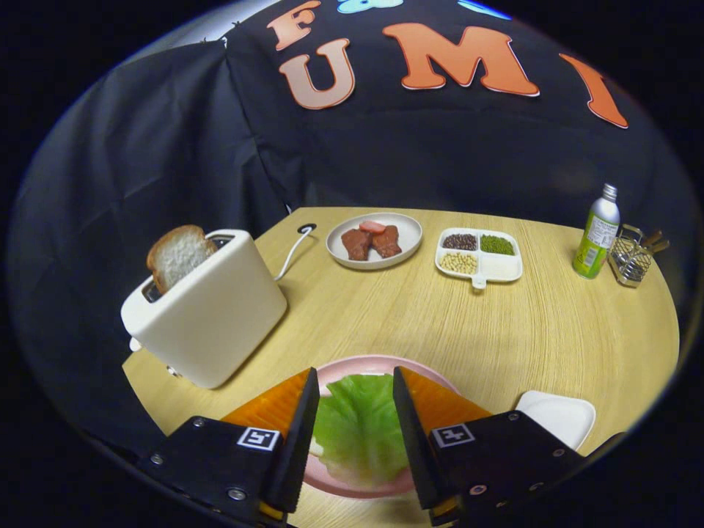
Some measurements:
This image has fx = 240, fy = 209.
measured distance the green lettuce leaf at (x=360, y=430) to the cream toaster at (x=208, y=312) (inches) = 8.9
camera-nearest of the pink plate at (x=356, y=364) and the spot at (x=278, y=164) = pink plate at (x=356, y=364)
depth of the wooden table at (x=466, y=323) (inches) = 11.6
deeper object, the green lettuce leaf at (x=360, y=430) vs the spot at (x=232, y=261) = spot at (x=232, y=261)
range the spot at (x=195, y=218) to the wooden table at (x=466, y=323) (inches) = 39.4
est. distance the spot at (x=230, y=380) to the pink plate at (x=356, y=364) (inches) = 7.8
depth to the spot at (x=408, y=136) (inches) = 23.4
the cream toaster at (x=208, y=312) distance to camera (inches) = 9.5
